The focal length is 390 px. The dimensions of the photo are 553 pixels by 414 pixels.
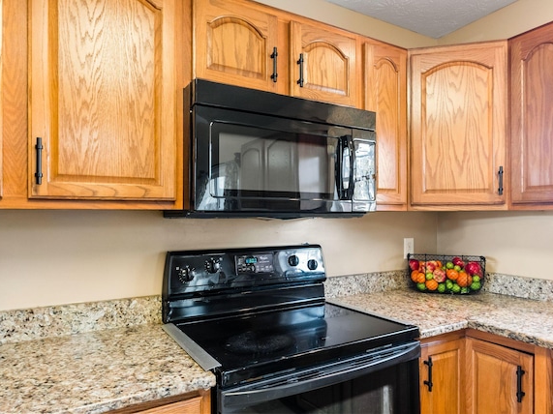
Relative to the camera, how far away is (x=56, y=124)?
1.15 metres

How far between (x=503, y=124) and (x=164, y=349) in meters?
1.66

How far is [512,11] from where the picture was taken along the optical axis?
6.27 feet

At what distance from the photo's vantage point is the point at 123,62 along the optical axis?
1245 mm

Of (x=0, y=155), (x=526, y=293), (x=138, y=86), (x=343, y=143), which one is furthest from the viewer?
(x=526, y=293)

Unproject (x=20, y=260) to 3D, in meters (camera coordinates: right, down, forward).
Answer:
(-0.87, 0.18, 1.35)

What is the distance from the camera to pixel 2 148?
1077 millimetres

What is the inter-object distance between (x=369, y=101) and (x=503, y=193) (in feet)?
2.37

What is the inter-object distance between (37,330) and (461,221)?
2.11 m

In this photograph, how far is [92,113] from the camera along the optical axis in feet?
3.93

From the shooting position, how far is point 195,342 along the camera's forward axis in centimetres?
128

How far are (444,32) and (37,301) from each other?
7.91ft

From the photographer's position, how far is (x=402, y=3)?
1917 mm

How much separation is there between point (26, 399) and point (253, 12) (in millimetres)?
1388

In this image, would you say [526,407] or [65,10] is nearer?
[65,10]

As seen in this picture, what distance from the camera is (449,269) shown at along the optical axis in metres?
2.03

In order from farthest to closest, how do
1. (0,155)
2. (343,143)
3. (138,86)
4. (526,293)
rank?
(526,293) → (343,143) → (138,86) → (0,155)

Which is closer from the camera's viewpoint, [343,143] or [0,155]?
[0,155]

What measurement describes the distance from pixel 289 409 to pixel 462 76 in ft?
5.22

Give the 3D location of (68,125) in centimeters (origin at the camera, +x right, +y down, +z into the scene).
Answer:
(-61, -24, 116)

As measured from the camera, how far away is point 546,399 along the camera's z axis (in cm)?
131

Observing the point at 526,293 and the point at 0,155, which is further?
the point at 526,293

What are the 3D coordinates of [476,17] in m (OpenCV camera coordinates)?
(1.07, -1.01, 2.06)
